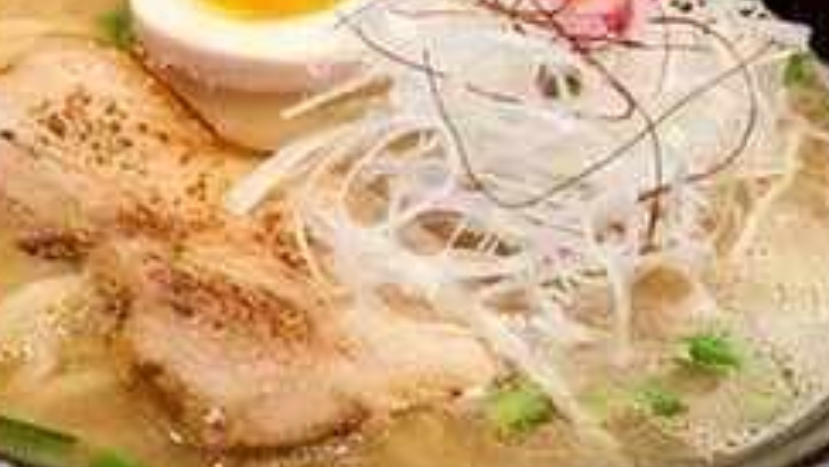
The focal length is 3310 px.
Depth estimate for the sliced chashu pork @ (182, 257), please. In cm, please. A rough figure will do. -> Approximately 44 cm.
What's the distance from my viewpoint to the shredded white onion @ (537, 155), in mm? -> Approximately 452 mm.
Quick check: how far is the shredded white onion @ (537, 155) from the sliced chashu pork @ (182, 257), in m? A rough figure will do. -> Approximately 0.05 m.
